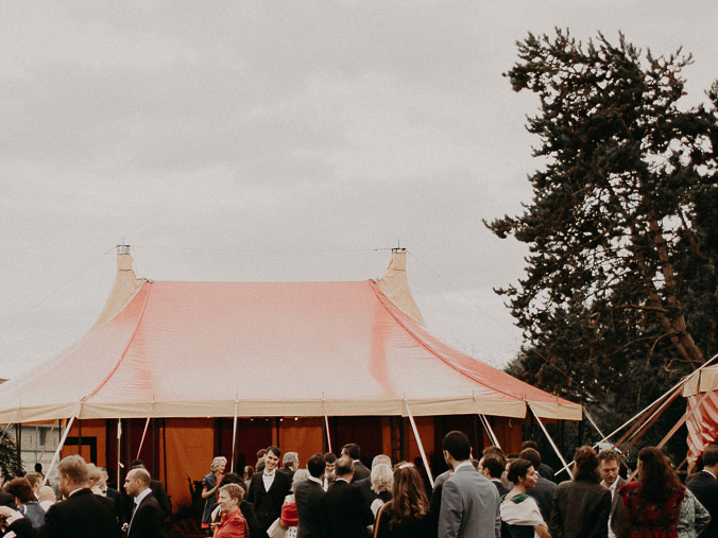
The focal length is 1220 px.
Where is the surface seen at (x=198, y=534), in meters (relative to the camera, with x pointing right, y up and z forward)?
(-2.92, -4.82, 22.09)

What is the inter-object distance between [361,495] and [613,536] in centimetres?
219

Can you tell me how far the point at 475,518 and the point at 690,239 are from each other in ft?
73.4

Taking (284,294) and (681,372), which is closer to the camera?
(284,294)

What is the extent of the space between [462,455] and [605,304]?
2147cm

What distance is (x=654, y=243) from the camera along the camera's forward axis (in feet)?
94.6

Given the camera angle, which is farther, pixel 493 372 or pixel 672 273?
pixel 672 273

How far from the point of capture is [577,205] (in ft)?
94.3

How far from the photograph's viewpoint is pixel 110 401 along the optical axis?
681 inches

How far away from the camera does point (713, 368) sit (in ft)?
52.8

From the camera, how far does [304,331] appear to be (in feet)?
67.8

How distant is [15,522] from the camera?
23.1ft

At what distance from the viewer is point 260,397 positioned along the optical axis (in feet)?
59.1

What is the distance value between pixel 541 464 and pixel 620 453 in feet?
2.85

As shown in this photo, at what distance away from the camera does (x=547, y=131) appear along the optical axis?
29399mm

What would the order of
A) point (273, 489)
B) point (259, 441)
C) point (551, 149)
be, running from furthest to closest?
point (551, 149) > point (259, 441) > point (273, 489)

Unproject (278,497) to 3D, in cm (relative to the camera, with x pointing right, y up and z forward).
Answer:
(-87, -245, 1317)

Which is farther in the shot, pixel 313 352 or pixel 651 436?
pixel 651 436

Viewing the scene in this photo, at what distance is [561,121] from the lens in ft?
96.1

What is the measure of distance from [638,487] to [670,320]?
2038 centimetres

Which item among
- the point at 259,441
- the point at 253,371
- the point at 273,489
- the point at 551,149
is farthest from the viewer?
the point at 551,149

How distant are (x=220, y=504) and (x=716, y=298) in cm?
2135

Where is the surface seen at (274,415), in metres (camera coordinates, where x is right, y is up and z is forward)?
(-1.24, -2.14, 17.88)
